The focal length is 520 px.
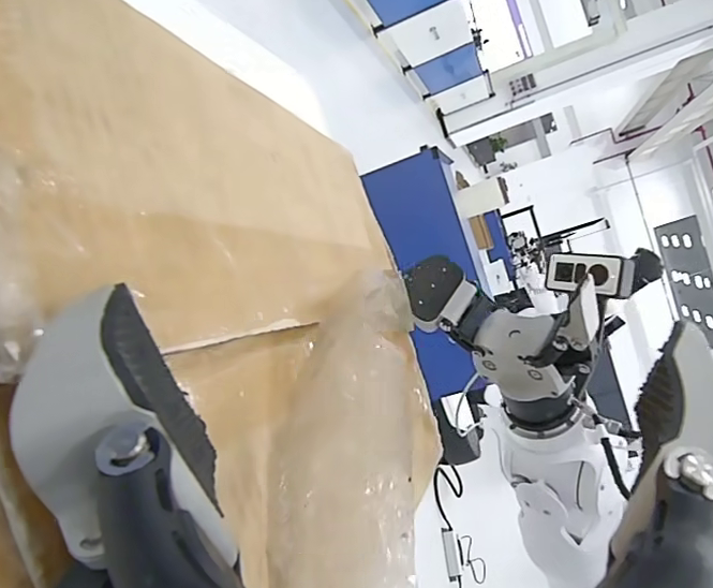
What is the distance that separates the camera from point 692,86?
671.6 centimetres

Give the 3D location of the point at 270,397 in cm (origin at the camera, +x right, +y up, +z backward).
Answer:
(-3.2, -3.8, -19.4)

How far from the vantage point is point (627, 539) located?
72mm

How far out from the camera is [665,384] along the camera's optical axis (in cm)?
9.7

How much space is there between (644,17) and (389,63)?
9.705 feet

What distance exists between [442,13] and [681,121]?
3800 millimetres

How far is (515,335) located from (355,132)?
139.28 inches

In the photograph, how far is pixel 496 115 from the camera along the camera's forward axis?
6.49m

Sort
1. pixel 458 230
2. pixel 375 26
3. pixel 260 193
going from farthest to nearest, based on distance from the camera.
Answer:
1. pixel 375 26
2. pixel 458 230
3. pixel 260 193

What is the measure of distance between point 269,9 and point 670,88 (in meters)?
6.53

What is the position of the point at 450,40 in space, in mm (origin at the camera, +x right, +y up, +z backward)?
(1040, 2807, -5638)

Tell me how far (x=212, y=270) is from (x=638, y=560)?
0.492 feet

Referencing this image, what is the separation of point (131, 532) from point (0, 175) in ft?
0.28

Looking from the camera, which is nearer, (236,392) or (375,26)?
(236,392)

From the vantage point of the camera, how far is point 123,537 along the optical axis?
73 mm

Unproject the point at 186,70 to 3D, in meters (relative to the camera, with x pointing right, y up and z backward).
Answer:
(-0.065, 0.085, -0.203)

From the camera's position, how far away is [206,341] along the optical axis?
16.5cm

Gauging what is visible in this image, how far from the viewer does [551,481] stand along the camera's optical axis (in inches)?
16.08

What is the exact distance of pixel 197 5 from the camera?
0.59 m

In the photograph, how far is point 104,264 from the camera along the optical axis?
135mm

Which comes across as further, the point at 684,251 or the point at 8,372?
the point at 684,251

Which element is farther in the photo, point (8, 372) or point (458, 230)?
point (458, 230)

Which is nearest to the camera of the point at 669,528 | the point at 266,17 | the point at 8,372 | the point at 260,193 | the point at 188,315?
the point at 669,528
